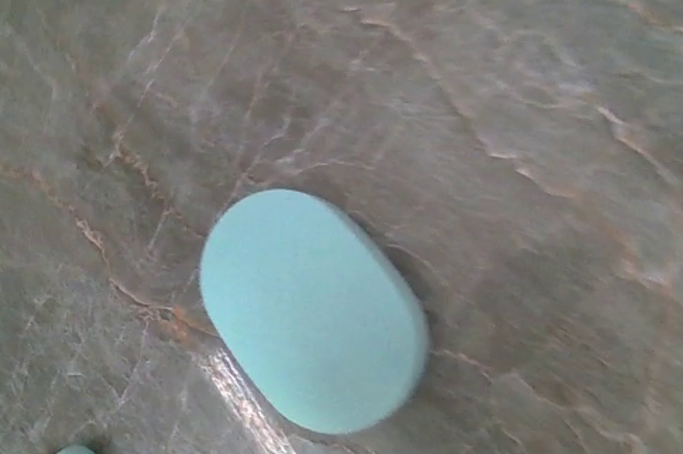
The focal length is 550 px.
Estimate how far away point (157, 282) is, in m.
0.165
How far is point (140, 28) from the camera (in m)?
0.168
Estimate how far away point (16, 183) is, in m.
0.184
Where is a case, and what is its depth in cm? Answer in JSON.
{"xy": [312, 308], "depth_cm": 12.1}
